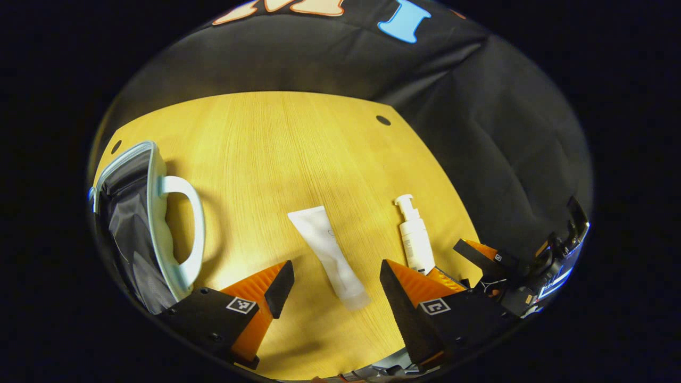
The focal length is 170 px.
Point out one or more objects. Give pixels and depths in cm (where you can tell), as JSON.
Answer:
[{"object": "tube", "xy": [330, 258], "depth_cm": 20.2}, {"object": "case", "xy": [141, 223]}]

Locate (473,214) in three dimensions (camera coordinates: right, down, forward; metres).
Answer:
(0.590, 0.096, 0.582)

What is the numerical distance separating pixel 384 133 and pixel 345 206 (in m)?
0.322

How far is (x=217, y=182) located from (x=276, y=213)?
0.382 ft

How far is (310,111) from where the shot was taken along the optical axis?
0.402 metres

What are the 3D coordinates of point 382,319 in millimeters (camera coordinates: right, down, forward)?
(66, 219, 190)

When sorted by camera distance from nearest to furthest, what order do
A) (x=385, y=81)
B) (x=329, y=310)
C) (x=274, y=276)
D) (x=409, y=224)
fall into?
1. (x=274, y=276)
2. (x=329, y=310)
3. (x=409, y=224)
4. (x=385, y=81)

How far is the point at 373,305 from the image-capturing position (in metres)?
0.202

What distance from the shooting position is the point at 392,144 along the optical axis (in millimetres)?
448

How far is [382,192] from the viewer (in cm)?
32.7

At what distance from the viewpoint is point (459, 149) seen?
1.733 ft

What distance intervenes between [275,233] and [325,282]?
0.333 feet

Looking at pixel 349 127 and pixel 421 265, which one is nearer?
pixel 421 265

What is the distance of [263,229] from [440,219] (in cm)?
37.8

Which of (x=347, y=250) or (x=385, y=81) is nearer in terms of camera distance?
(x=347, y=250)

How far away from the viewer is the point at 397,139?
1.566 ft

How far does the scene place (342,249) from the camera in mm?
237

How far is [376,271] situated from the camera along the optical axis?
234mm
